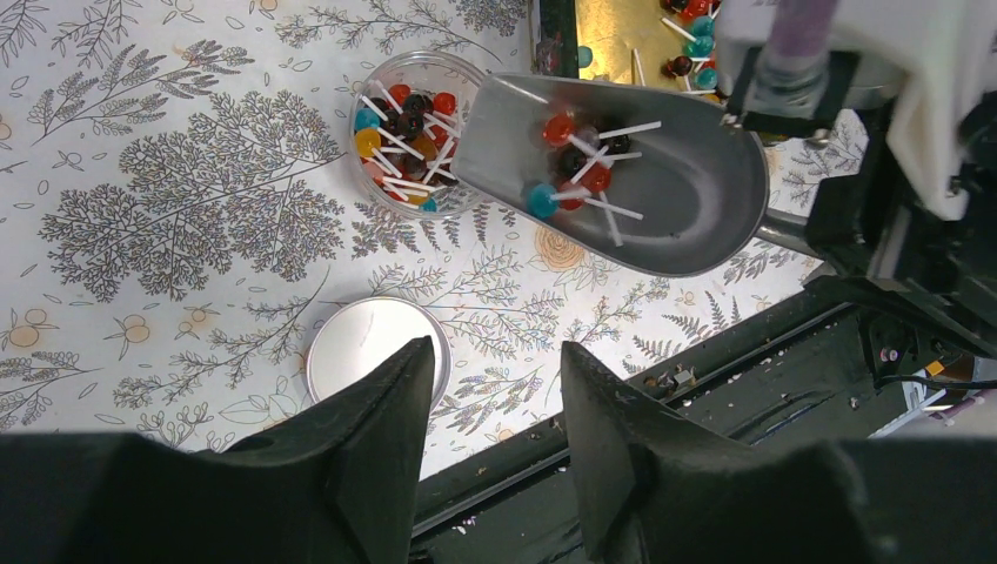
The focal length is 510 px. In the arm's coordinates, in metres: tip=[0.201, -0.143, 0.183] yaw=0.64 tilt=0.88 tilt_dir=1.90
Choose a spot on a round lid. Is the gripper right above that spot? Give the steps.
Round lid: pixel (372, 328)
Spot straight below the gripper: (401, 305)
Error right in the image ≈ -0.018 m
Error up in the image ≈ -0.014 m
Image right, in the arm's axes = (cos(yaw), sin(yaw)) = (cos(0.64), sin(0.64)) = (0.802, 0.597)
Image up, in the arm's axes = (-sin(yaw), cos(yaw)) = (-0.597, 0.802)
Move = error right · image right + error up · image up = -0.018 · (0.802, 0.597) + (-0.014) · (-0.597, 0.802) = (-0.006, -0.022) m
Goal = tip + move = (0.201, -0.143) + (-0.006, -0.022) = (0.195, -0.165) m
Length of the move = √((-0.006)² + (-0.022)²) = 0.023 m
Lined up (within 0.02 m)? 0.023 ≥ 0.02, so no
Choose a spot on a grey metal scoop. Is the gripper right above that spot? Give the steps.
Grey metal scoop: pixel (694, 185)
Spot straight below the gripper: (401, 305)
Error right in the image ≈ 0.126 m
Error up in the image ≈ 0.064 m
Image right, in the arm's axes = (cos(yaw), sin(yaw)) = (cos(0.64), sin(0.64)) = (0.802, 0.597)
Image up, in the arm's axes = (-sin(yaw), cos(yaw)) = (-0.597, 0.802)
Move = error right · image right + error up · image up = 0.126 · (0.802, 0.597) + 0.064 · (-0.597, 0.802) = (0.063, 0.127) m
Goal = tip + move = (0.201, -0.143) + (0.063, 0.127) = (0.264, -0.016) m
Length of the move = √(0.063² + 0.127²) = 0.142 m
Lined up (within 0.02 m)? 0.142 ≥ 0.02, so no
